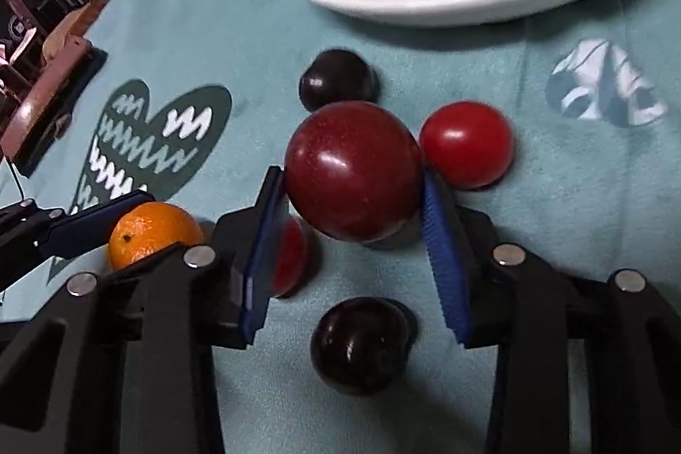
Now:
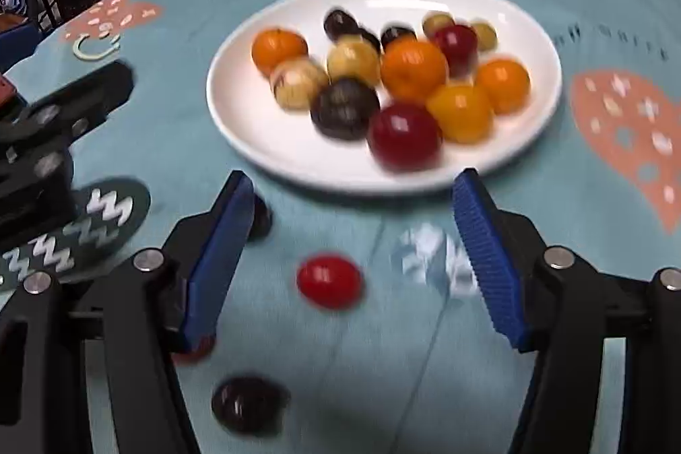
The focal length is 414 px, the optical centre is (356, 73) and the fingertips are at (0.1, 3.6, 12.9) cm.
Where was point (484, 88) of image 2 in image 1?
out of view
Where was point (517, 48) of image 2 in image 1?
out of view
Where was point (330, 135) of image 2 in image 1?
out of view
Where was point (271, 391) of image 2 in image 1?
[392, 323]
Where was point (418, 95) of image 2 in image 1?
out of view
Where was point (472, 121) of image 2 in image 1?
out of view
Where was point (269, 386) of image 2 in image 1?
[390, 315]
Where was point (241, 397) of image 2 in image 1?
[353, 334]
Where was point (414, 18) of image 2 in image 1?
out of view
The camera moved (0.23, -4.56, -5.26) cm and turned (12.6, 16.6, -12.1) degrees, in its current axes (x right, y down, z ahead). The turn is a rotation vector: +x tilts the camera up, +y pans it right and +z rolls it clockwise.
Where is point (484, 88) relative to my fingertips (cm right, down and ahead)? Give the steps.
Same point in image 1: out of view, so can't triangulate
Estimated depth ≈ 25.1 cm
Right of the camera ≈ 8.1 cm
Down from the camera ≈ 1.0 cm
Offset = (right, down, depth) − fingertips = (8.1, 1.0, 25.1) − (0.1, 3.6, 12.9) = (8.0, -2.6, 12.2) cm
Between the fingers? no
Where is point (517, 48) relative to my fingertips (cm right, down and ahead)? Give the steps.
Same point in image 1: out of view, so can't triangulate
Estimated depth ≈ 30.6 cm
Right of the camera ≈ 12.6 cm
Down from the camera ≈ -1.9 cm
Offset = (right, down, depth) − fingertips = (12.6, -1.9, 30.6) − (0.1, 3.6, 12.9) = (12.5, -5.5, 17.7) cm
Between the fingers? no
